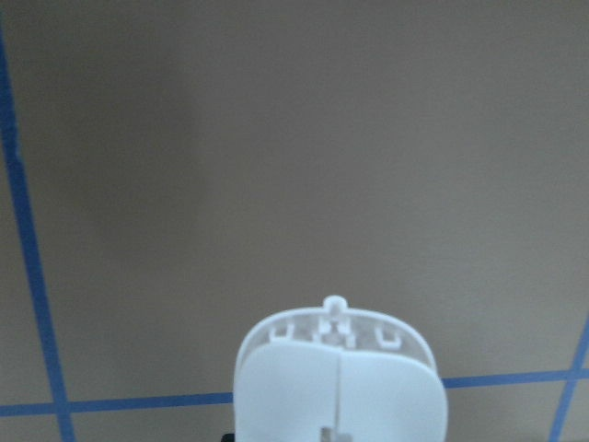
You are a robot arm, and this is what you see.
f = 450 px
Please tell me the depth of pixel (24, 408) as seen from the camera.
About 0.314 meters from the camera.
Tell me the distance between pixel (371, 249) and pixel (458, 338).
Just about 0.103 meters.
Pixel (63, 382) is how far from pixel (24, 408)?
About 0.035 meters.
What's the distance between pixel (226, 165) and pixel (447, 267)?
It comes to 0.163 meters.
Need to know the nearer one: pixel (447, 267) or pixel (226, 165).
Closer: pixel (226, 165)
Is it the case that pixel (458, 338) is closer to the camera than pixel (60, 276)? Yes or no?
no
